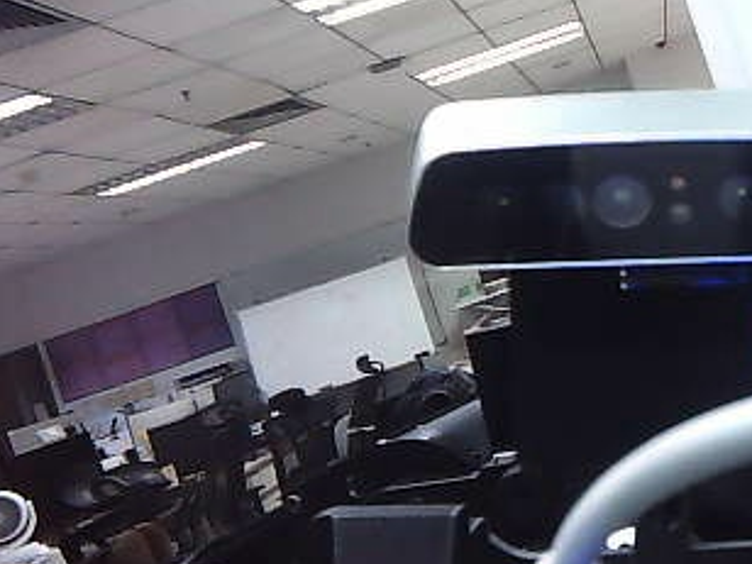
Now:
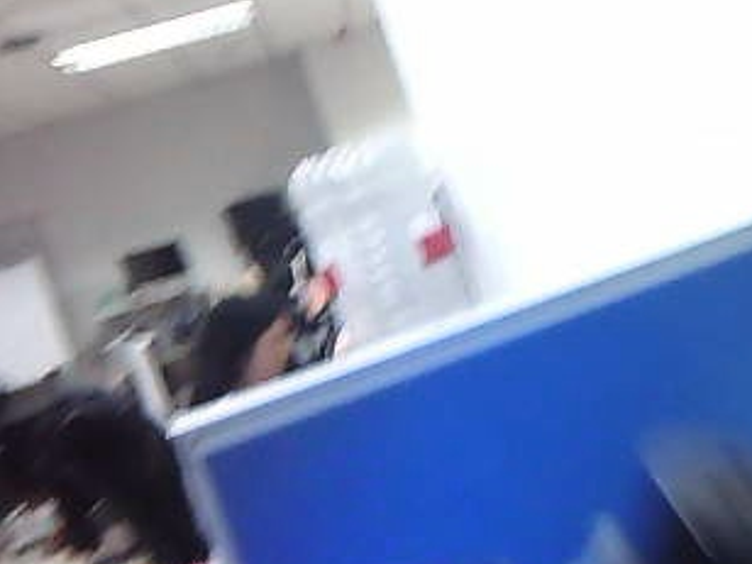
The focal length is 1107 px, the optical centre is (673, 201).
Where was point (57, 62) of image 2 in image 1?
[421, 76]
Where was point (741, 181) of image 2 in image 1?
out of view
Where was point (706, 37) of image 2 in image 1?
out of view
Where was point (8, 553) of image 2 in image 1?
hidden
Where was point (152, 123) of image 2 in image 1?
hidden
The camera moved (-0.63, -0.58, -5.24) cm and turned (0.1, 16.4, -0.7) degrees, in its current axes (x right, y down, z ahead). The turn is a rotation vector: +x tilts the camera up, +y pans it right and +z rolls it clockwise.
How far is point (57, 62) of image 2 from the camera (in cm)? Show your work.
Match in image 1: (421, 76)
Lens distortion: small
Corrected for the turn = (421, 76) rotated by (-0.1, -16.4, 0.7) degrees = (56, 58)
Shift in y = 58 − 62 = -4 px, too small to triangulate
Depth ≈ 521.6 cm
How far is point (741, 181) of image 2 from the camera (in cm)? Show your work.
Match in image 1: out of view, so can't triangulate
Depth ≈ 207.0 cm
